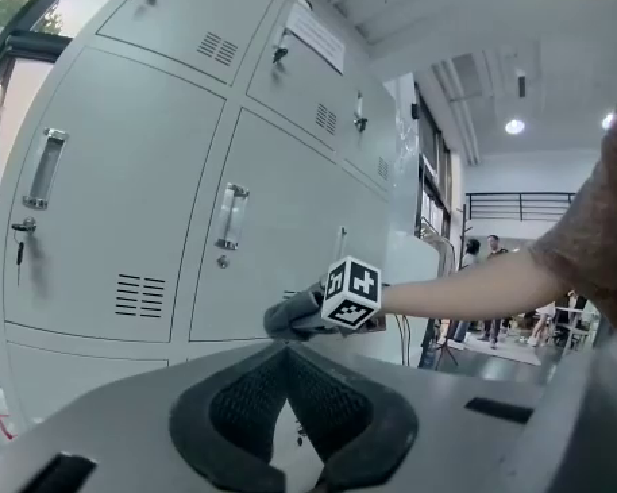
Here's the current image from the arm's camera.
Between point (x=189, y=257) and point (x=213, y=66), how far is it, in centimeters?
34.1 cm
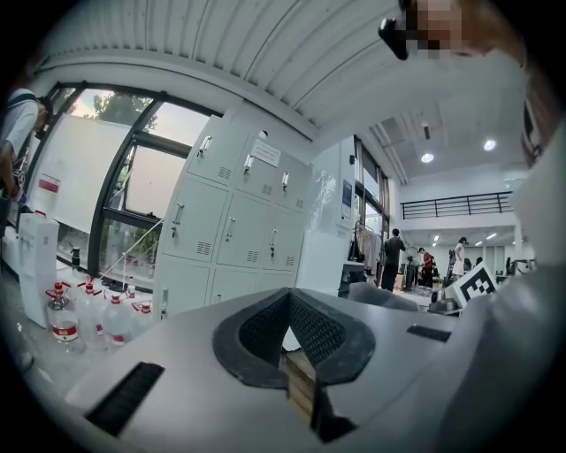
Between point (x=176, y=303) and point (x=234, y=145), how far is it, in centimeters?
100.6 cm
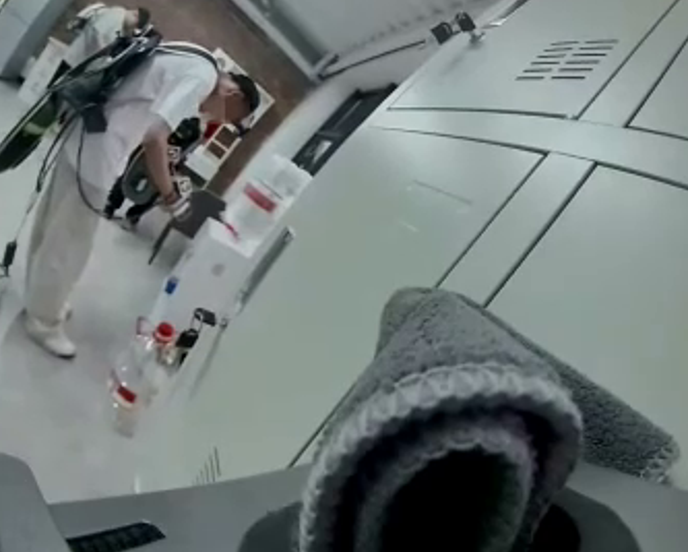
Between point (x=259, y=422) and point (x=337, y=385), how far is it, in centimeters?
8.5 cm
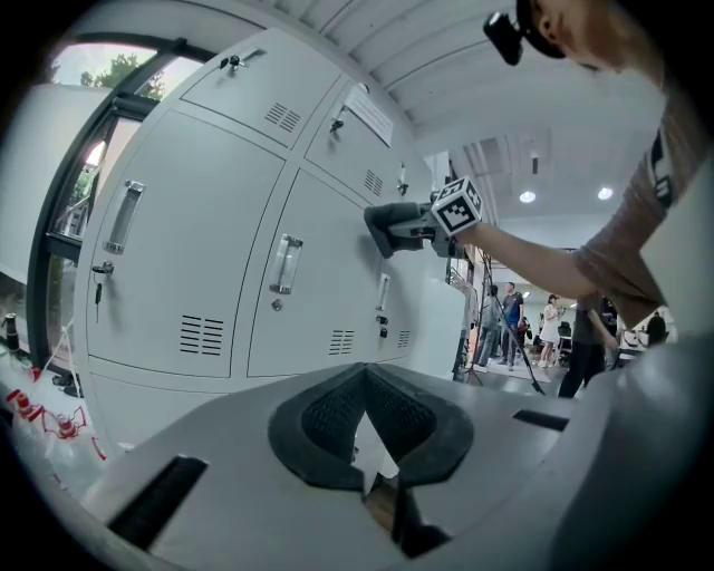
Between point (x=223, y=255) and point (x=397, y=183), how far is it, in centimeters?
55.6 cm
